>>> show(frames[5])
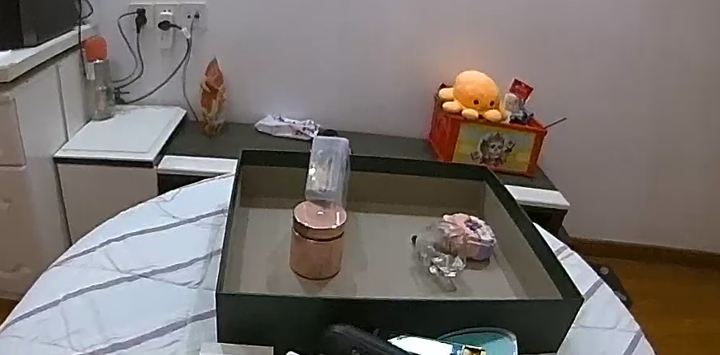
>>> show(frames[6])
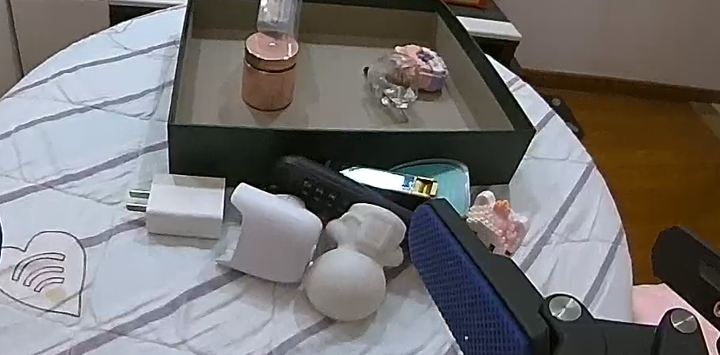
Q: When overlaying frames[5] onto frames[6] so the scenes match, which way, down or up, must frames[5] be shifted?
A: Up.
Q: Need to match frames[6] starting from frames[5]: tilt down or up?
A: Down.
